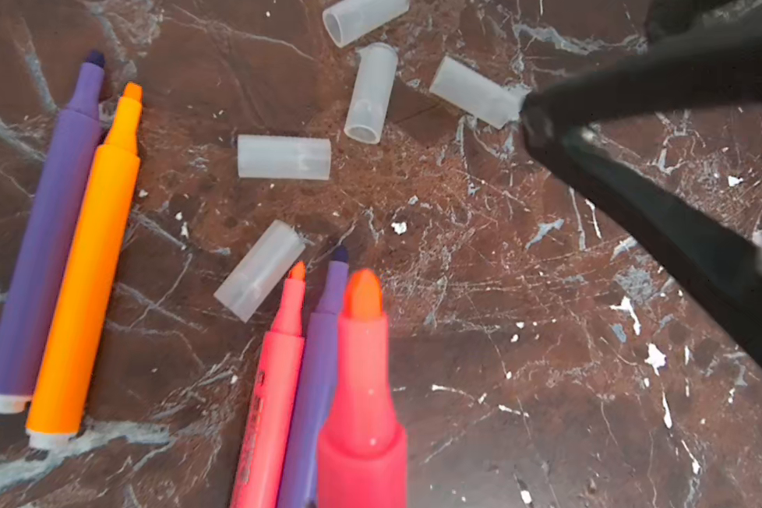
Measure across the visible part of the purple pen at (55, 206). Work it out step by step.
Physical size ≈ 12.4 cm
Opposite edges: (1, 413), (96, 50)
Size in the image = √((96 − 1)² + (413 − 50)²) = 375 px
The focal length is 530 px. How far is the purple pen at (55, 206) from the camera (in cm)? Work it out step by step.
Distance from the camera = focal length × physical size / size in the image = 530 × 12.4 / 375 = 17.5 cm
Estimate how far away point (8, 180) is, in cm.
19.2
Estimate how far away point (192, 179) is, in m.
0.205
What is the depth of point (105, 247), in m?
0.185
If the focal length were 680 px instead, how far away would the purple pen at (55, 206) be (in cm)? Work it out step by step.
Distance from the camera = focal length × physical size / size in the image = 680 × 12.4 / 375 = 22.5 cm
